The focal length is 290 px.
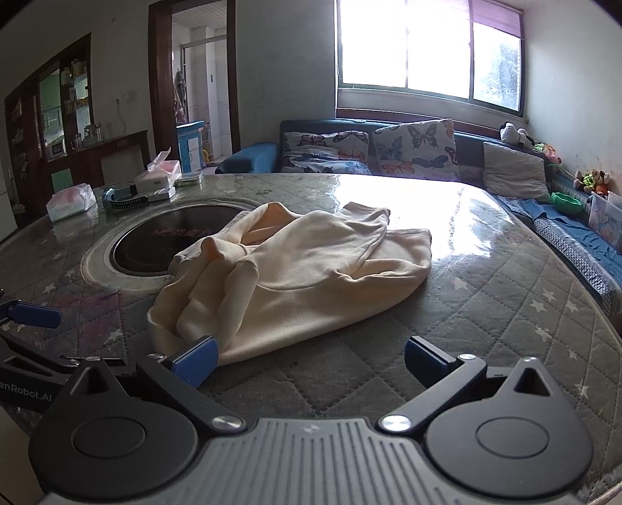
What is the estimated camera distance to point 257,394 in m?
0.192

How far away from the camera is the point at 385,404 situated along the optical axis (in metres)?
0.181

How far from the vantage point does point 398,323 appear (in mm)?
248

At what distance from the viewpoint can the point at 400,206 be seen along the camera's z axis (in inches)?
19.20

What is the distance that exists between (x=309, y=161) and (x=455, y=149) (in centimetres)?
107.9

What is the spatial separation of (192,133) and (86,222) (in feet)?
10.472

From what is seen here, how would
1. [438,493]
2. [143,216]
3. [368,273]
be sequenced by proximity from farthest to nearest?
[143,216] > [368,273] > [438,493]

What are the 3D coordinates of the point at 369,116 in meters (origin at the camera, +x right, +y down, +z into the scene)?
(0.511, -1.326, 2.217)

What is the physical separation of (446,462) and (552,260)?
1.506 feet

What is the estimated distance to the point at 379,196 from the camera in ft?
1.750

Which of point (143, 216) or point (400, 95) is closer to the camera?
point (143, 216)

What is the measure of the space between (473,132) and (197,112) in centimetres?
393.2

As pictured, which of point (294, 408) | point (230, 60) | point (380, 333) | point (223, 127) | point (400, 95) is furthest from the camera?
point (223, 127)

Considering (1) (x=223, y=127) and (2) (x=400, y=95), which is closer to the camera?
(2) (x=400, y=95)

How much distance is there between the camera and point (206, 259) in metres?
0.232

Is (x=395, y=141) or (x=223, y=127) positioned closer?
(x=395, y=141)

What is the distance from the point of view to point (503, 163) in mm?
1759

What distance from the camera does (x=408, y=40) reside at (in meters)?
2.103

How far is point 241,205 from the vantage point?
50.2 cm

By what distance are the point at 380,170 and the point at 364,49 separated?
1536mm

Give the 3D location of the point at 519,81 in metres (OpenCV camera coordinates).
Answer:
(2.303, -2.073, 2.038)

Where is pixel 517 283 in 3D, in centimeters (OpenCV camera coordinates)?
(25.3, 1.7, 28.8)

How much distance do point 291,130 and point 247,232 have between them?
194.3 cm
